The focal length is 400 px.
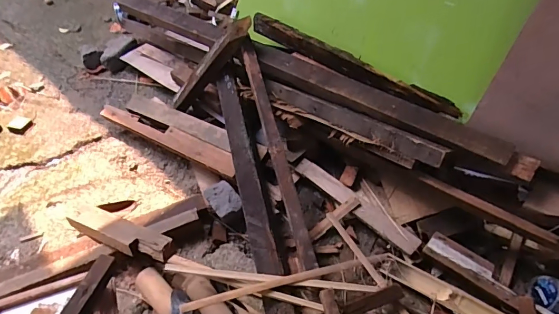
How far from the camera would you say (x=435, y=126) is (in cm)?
90.3

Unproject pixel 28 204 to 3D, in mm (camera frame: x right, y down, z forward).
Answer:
(-719, 137, 1142)

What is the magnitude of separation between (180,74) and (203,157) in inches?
16.23

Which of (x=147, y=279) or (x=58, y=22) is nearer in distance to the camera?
(x=147, y=279)

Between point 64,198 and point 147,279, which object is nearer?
point 147,279

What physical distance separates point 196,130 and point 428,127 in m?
0.64

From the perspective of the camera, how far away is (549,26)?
81.8 centimetres

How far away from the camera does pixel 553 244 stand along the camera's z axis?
2.455 ft

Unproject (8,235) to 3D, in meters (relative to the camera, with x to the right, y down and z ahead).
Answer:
(-0.726, 0.211, 1.067)

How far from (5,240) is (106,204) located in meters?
0.27

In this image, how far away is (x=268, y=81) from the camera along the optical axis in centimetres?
111.7

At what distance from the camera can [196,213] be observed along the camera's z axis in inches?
39.11

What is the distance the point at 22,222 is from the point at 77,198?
0.15 metres

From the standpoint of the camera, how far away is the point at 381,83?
1118 mm

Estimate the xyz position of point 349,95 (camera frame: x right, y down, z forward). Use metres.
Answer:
(0.177, -0.154, 1.001)

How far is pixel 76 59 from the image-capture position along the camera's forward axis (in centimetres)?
168.7

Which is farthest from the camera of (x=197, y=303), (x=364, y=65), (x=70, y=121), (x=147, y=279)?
(x=70, y=121)

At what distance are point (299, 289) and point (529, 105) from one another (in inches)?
25.70

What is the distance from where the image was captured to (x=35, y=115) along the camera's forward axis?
1462 millimetres

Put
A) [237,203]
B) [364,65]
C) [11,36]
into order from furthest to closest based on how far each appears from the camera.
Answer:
[11,36] > [364,65] > [237,203]

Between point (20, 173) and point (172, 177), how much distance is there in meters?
0.52

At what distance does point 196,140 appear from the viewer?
1.14 meters

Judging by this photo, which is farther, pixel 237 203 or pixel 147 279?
pixel 237 203
